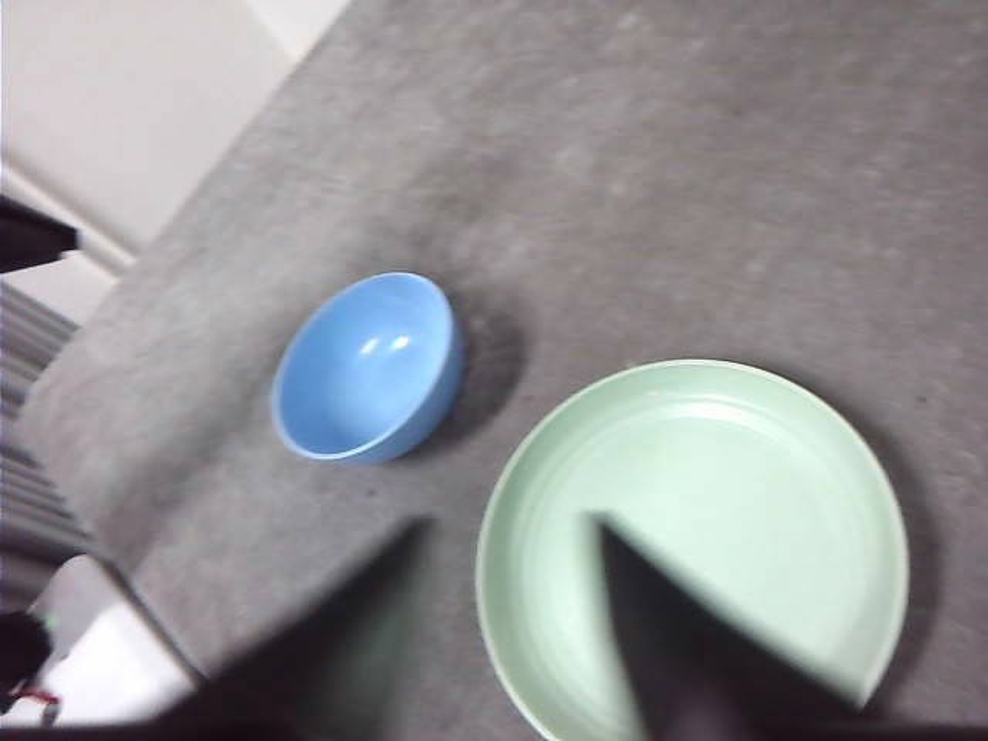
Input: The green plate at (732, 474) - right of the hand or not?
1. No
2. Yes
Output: 2
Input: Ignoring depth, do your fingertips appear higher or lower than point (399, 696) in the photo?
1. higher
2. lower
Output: 1
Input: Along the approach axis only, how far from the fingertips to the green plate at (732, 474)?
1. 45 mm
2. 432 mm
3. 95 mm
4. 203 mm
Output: 4
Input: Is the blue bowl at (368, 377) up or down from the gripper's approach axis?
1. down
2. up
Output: 1
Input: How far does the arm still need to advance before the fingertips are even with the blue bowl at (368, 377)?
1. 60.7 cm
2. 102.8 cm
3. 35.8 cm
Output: 3
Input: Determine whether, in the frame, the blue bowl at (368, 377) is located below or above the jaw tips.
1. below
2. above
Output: 2
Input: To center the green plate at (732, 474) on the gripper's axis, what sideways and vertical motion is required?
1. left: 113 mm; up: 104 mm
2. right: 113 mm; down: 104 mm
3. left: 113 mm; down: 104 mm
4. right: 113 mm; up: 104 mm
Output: 2
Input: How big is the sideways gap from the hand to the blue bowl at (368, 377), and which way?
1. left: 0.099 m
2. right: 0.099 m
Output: 1
